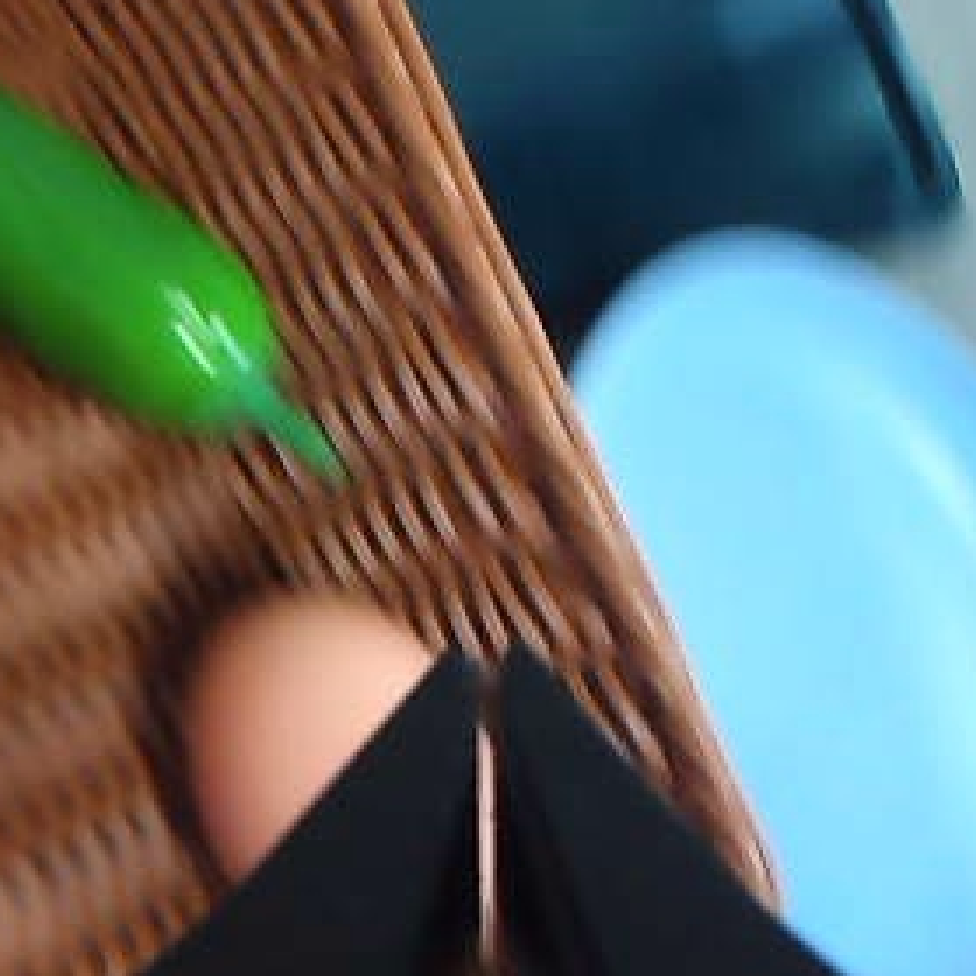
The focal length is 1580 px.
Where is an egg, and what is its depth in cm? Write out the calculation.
Location: (295, 683)
Edge pixels: (192, 799), (361, 607)
Span in pixels = sqrt((361 - 192)^2 + (799 - 607)^2) = 256 px
Physical span: about 3.8 cm
Depth = focal length * physical span / span in pixels = 1580 * 3.8 / 256 = 23.5 cm
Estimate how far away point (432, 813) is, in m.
0.097
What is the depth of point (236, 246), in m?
0.278
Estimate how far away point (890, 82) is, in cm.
49.9
